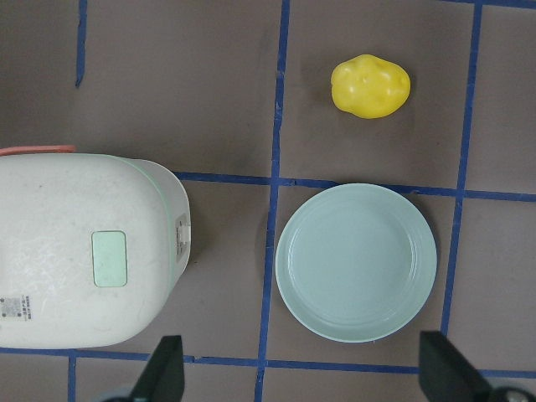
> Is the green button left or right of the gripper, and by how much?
13.9 centimetres to the left
